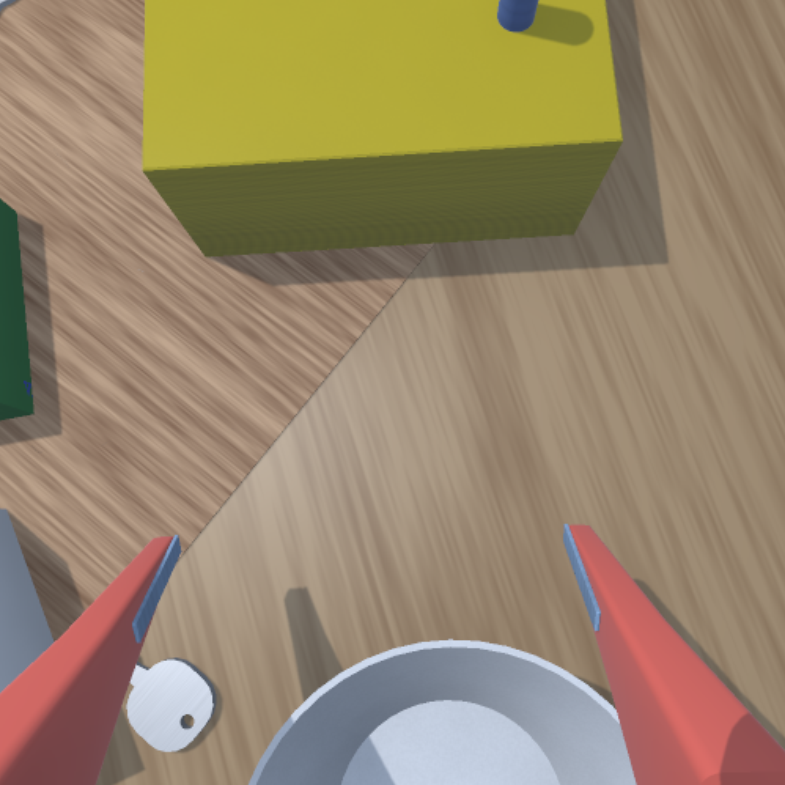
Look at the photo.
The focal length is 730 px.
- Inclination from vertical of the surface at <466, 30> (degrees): 90°
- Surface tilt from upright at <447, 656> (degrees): 28°
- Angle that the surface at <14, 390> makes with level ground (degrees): 90°
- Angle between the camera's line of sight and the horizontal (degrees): 78°
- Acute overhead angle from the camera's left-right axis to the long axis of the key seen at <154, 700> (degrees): 40°
